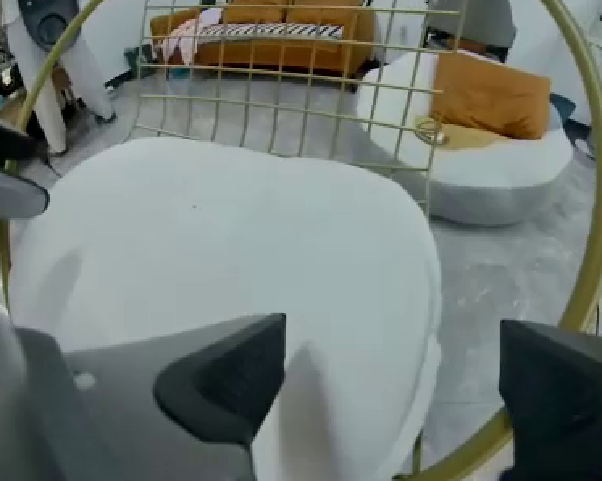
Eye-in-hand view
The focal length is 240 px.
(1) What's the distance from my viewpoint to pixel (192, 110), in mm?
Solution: I'd say 1447 millimeters.
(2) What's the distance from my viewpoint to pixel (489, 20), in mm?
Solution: I'd say 581 millimeters.
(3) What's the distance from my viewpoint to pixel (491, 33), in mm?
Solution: I'd say 630 millimeters.
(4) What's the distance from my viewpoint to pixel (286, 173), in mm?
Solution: I'd say 242 millimeters.
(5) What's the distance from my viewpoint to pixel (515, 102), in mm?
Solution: I'd say 605 millimeters.
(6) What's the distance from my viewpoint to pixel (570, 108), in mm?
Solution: I'd say 822 millimeters.
